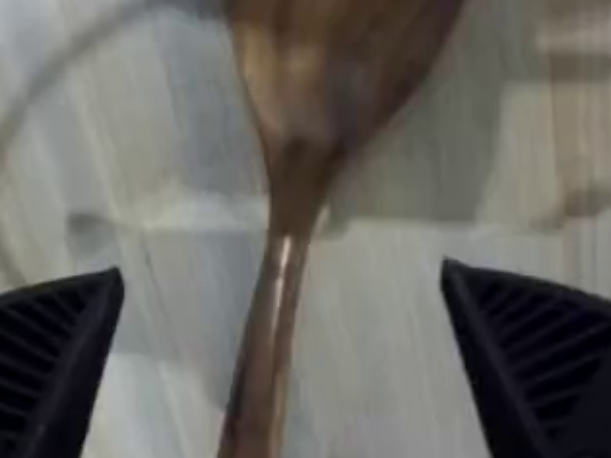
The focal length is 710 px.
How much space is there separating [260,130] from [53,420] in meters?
0.109

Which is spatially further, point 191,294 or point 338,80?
point 191,294

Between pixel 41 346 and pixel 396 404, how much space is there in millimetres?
138

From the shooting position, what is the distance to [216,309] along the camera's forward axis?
0.247 metres

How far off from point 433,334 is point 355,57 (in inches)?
3.88

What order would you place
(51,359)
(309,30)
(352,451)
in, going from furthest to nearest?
(352,451)
(309,30)
(51,359)

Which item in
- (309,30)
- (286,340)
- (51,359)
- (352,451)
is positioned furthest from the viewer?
(352,451)

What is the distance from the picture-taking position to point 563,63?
0.679 ft

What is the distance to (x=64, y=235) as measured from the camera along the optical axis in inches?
9.51

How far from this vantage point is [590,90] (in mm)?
209

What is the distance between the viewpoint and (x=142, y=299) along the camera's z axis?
0.815 feet

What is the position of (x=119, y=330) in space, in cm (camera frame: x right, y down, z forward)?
(-6.8, 3.7, 25.4)

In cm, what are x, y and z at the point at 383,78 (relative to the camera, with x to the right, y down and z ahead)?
(2.2, -4.3, 20.3)

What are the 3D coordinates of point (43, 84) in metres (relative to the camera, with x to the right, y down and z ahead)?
(-0.084, -0.046, 0.223)

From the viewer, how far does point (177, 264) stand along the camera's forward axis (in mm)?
242

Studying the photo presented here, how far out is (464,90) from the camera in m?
0.212

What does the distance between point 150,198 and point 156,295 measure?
0.036 meters

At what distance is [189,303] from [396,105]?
0.100m

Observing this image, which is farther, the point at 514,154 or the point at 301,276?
the point at 301,276

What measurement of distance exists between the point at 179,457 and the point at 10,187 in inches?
4.74

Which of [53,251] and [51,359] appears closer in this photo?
[51,359]

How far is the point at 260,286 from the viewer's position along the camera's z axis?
234mm

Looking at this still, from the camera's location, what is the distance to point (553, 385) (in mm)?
145
